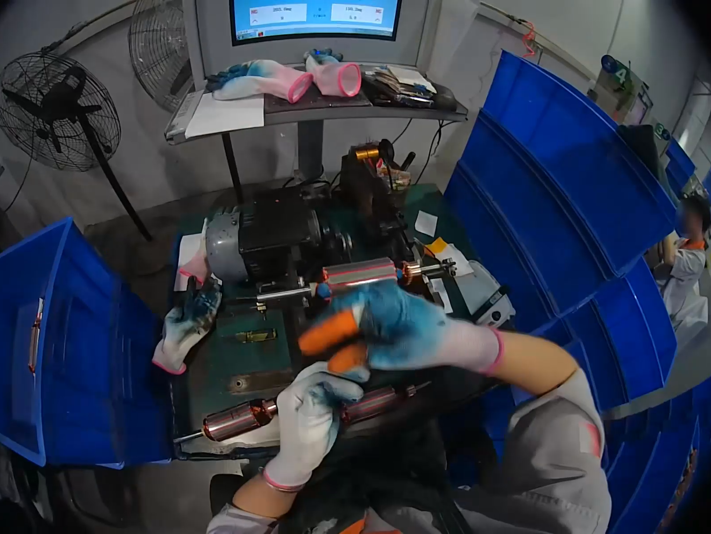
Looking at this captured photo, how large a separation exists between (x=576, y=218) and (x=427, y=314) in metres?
0.387

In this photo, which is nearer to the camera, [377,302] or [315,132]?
[377,302]

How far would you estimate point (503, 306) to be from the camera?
51.7 centimetres

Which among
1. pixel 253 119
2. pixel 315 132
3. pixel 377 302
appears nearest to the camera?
pixel 377 302

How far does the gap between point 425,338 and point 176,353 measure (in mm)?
403

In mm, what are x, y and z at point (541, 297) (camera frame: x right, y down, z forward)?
(389, 65, 474)

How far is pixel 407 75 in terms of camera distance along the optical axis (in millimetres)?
367

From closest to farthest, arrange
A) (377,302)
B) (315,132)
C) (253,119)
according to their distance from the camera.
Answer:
(377,302)
(253,119)
(315,132)

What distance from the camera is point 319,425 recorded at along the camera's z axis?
0.199m

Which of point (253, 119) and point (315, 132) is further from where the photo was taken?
point (315, 132)

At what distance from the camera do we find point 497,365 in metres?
0.220

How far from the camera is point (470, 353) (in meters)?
0.219

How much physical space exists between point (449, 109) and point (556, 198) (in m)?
0.257

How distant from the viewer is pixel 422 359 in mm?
206

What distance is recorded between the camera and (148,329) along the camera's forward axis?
427 millimetres

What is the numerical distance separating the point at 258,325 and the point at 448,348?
323 millimetres

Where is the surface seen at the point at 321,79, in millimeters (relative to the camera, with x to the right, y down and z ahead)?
(-46, -270, 326)

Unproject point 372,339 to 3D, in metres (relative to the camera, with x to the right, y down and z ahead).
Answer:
(0.013, 0.056, 0.206)

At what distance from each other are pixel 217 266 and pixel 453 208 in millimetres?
573

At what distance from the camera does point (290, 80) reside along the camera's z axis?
0.309 meters

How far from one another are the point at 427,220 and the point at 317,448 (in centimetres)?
56.4

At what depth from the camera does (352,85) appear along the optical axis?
0.339 metres
